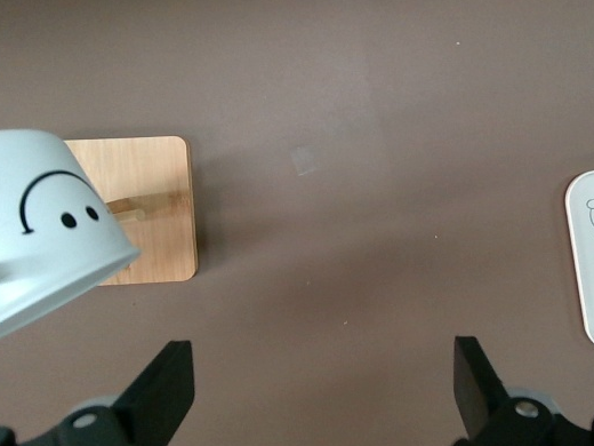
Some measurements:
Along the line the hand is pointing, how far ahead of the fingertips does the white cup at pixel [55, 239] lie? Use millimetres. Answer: 72 millimetres
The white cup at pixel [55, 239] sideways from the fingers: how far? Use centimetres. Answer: 14.9 centimetres left
